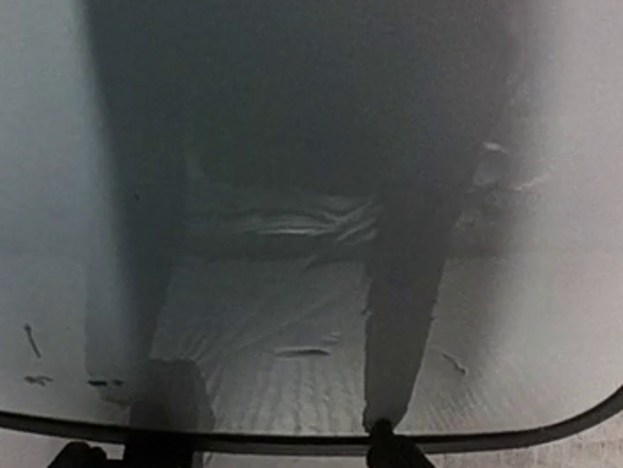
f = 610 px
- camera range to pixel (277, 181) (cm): 7
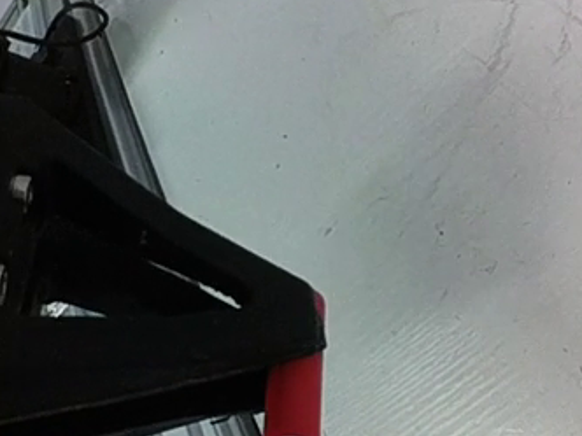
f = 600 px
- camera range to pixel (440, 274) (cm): 24
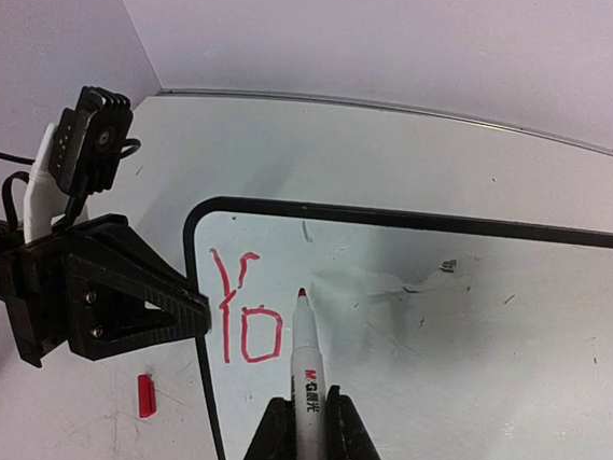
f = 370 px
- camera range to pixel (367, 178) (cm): 44
